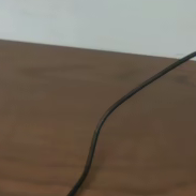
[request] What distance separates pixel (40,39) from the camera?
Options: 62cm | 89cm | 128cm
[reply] 62cm
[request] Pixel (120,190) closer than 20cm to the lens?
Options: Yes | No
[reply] No
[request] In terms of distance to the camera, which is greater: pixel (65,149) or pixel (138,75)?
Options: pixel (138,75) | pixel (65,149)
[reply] pixel (138,75)
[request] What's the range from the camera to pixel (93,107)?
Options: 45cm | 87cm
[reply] 45cm
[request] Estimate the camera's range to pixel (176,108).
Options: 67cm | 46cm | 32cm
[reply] 46cm
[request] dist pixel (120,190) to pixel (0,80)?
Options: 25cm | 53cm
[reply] 25cm
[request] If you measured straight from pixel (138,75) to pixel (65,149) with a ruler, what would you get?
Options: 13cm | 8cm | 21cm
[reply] 21cm
